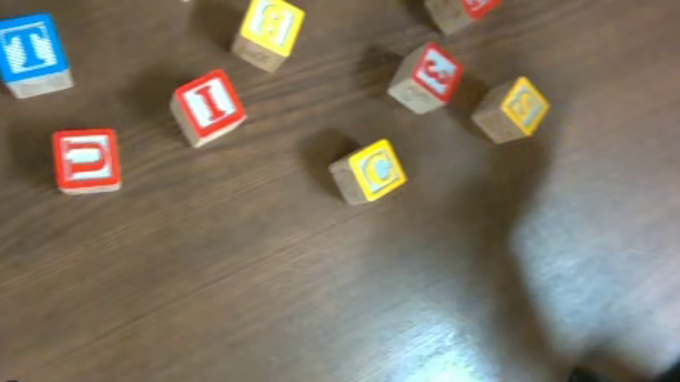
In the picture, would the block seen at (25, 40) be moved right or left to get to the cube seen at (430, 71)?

Right

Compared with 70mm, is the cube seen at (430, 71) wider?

No

